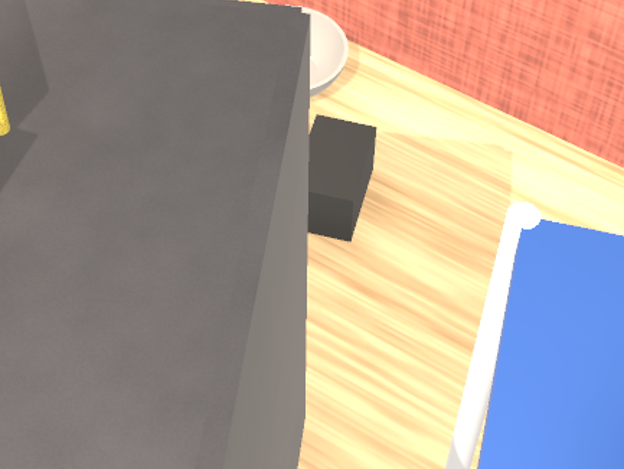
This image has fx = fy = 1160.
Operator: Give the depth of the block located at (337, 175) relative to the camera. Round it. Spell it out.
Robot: twenty-nine inches
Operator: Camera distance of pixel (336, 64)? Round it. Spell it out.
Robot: thirty-three inches
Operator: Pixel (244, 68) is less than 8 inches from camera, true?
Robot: nope
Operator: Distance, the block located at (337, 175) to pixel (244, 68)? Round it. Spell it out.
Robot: thirteen inches
